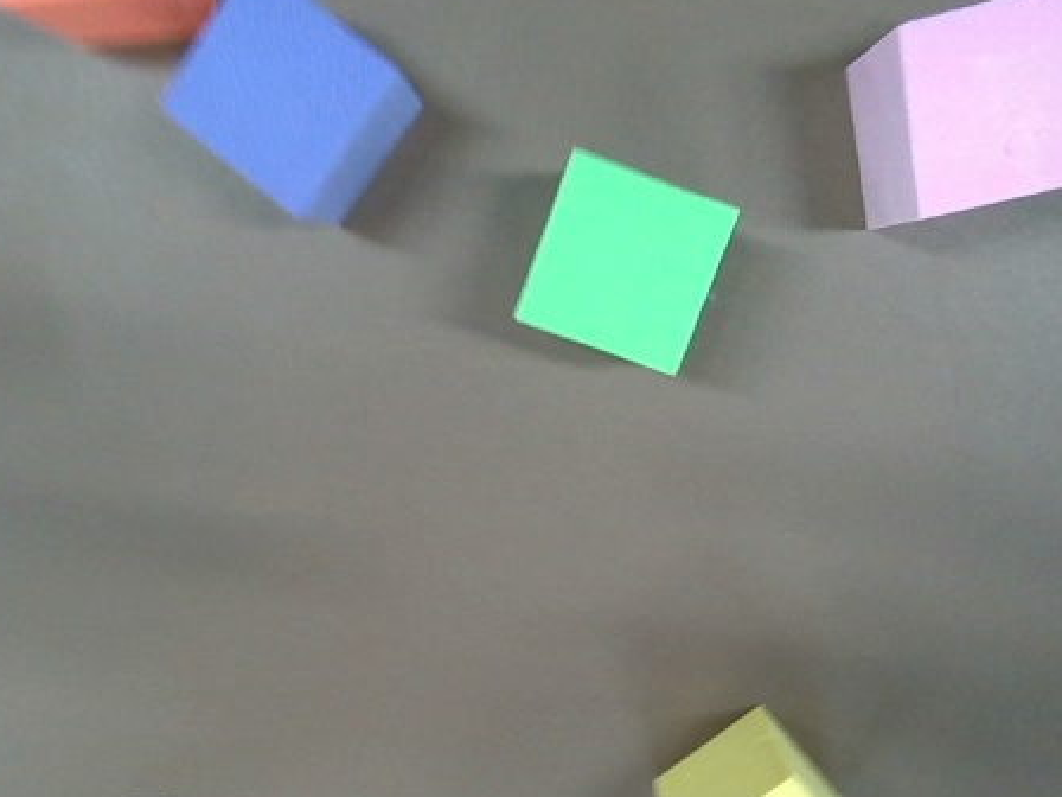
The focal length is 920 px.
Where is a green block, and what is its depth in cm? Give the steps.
Pixel: (634, 245)
Endpoints: (593, 347), (657, 178)
Size in the image = sqrt((657 - 593)^2 + (347 - 178)^2) = 181 px
Actual size: about 6.0 cm
Depth = focal length * actual size / size in the image = 920 * 6.0 / 181 = 30.5 cm
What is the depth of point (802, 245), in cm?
37.0
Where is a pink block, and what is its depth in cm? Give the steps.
Pixel: (977, 98)
Endpoints: (960, 11), (1002, 201)
Size in the image = sqrt((1002 - 960)^2 + (201 - 11)^2) = 195 px
Actual size: about 6.2 cm
Depth = focal length * actual size / size in the image = 920 * 6.2 / 195 = 29.3 cm
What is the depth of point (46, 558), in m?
0.422
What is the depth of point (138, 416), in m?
0.403
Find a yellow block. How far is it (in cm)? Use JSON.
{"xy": [750, 767], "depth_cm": 38.3}
